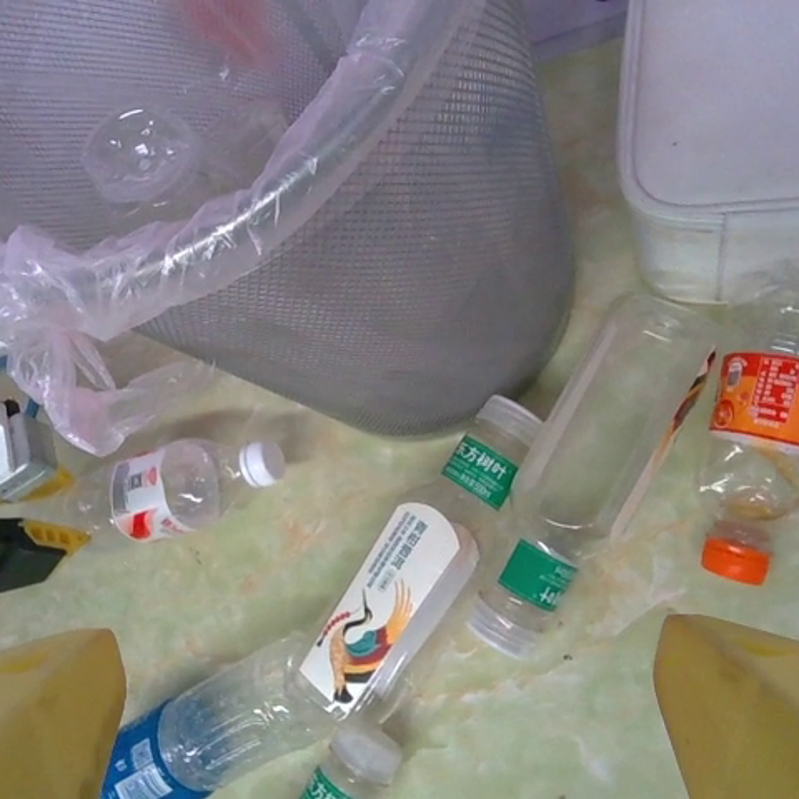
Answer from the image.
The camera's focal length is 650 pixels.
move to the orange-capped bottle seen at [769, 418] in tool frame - Right: 186 millimeters / down: 64 millimeters / forward: 206 millimeters
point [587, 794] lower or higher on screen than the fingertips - Lower
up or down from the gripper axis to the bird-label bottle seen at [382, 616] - Down
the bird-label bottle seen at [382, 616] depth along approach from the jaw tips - 202 millimeters
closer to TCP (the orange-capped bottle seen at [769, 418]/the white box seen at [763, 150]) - The orange-capped bottle
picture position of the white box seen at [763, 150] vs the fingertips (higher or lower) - Higher
